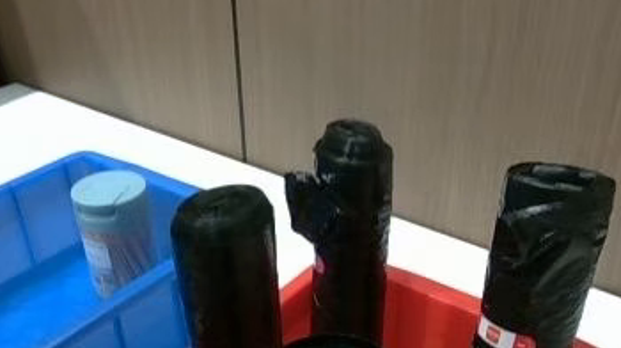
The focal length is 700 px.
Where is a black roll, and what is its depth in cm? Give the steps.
Pixel: (550, 228)
Edges: (479, 319), (572, 339)
Size in the image = √((572 - 479)² + (339 - 319)²) = 95 px
True size ≈ 4.2 cm
Depth = focal length × true size / size in the image = 700 × 4.2 / 95 = 30.9 cm
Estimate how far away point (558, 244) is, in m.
0.287
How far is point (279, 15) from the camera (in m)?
0.573
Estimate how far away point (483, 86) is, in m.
0.494
